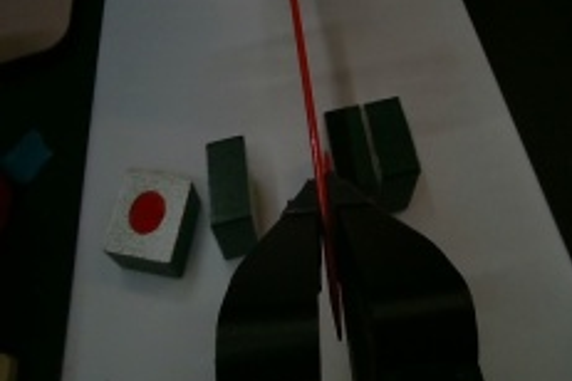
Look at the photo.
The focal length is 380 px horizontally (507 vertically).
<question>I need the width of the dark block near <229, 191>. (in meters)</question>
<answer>Approx. 0.02 meters</answer>
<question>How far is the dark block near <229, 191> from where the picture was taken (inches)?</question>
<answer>Approx. 7 inches</answer>
